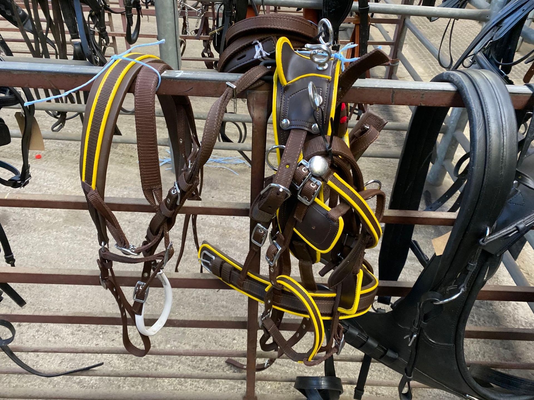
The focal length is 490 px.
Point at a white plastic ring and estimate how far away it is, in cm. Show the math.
Pixel: (163, 313)
Edges: (145, 335), (170, 282)
Span in the image = √((170 − 145)² + (335 − 282)²) = 59 px
Actual span ≈ 13.8 cm
Depth = focal length × actual span / span in the image = 490 × 13.8 / 59 = 114.6 cm
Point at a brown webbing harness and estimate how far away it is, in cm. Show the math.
Pixel: (305, 192)
Edges: (294, 16), (313, 363)
Span in the image = √((313 − 294)² + (363 − 16)²) = 348 px
Actual span ≈ 73.7 cm
Depth = focal length × actual span / span in the image = 490 × 73.7 / 348 = 103.8 cm
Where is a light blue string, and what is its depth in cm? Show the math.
Pixel: (103, 70)
Edges: (26, 106), (164, 42)
Span in the image = √((164 − 26)² + (106 − 42)²) = 152 px
Actual span ≈ 30.9 cm
Depth = focal length × actual span / span in the image = 490 × 30.9 / 152 = 99.6 cm
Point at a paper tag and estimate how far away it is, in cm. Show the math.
Pixel: (34, 132)
Edges: (18, 111), (42, 149)
Span in the image = √((42 − 18)² + (149 − 111)²) = 45 px
Actual span ≈ 11.3 cm
Depth = focal length × actual span / span in the image = 490 × 11.3 / 45 = 123.0 cm
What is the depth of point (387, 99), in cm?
104.1
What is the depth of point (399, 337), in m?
1.31
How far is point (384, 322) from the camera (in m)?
1.32
